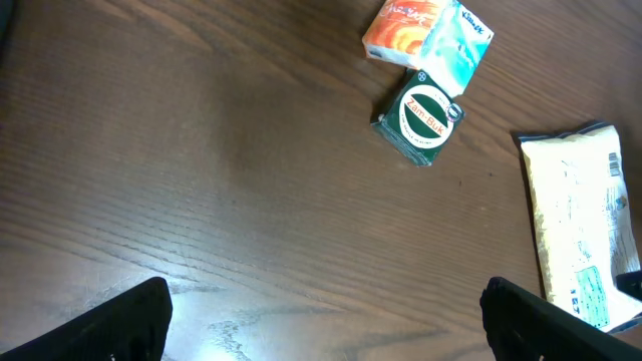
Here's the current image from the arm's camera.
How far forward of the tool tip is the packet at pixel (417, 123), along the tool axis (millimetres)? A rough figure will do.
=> In the gripper's forward direction, the gap from the tips to the packet at pixel (417, 123) measures 207mm.
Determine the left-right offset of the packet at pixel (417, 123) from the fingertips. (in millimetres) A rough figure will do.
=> The off-center distance of the packet at pixel (417, 123) from the gripper centerline is 83mm right.
